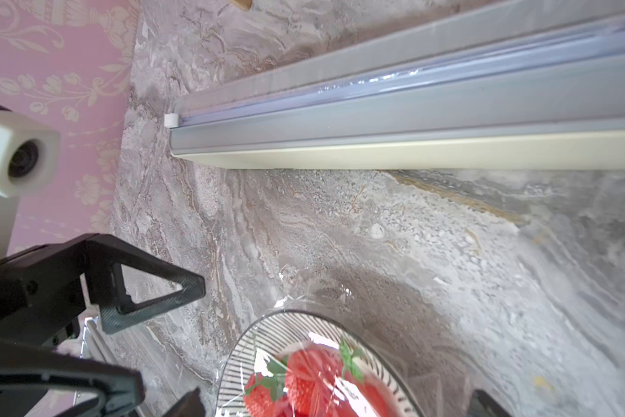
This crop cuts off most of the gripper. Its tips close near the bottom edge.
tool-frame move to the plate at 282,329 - left: 0.03 metres; down: 0.06 metres; forward: 0.10 metres
